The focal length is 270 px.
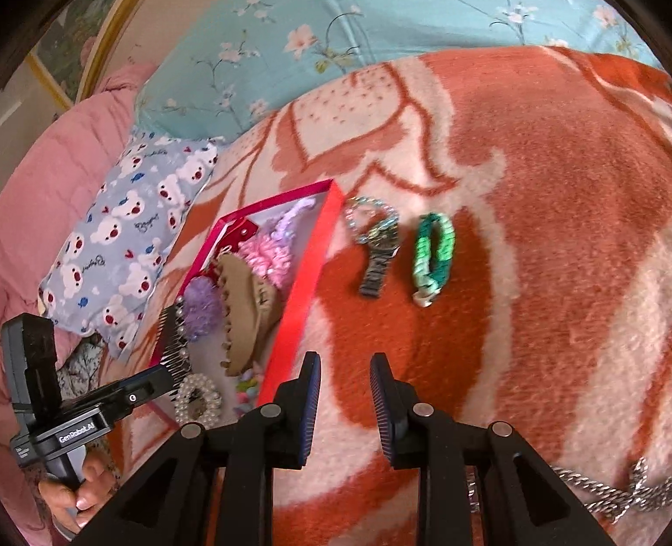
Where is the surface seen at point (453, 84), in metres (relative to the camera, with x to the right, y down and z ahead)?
(0.158, -0.264, 0.275)

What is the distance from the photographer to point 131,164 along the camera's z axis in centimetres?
43.8

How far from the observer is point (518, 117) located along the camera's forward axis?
0.689 feet

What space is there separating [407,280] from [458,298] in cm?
4.6

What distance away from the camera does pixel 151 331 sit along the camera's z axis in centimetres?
37.8

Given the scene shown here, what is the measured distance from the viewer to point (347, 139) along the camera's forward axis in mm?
347

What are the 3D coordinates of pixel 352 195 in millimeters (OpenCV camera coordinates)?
(18, -87, 290)

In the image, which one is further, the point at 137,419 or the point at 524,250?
the point at 137,419

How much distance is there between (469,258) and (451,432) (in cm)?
15.4

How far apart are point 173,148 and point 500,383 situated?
0.705 m

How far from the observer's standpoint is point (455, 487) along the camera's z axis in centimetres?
4.3

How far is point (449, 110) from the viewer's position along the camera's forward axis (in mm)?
278

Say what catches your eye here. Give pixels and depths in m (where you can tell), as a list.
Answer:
- watch [379, 254]: 0.227 m
- silver chain [617, 492]
- orange blanket [530, 254]: 0.151 m
- green bracelet [435, 254]

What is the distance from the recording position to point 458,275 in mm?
187

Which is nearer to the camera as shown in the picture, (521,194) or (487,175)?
(521,194)

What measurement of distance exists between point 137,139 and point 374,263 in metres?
0.739

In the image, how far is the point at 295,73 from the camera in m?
0.388

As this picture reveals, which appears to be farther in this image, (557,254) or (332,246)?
(332,246)
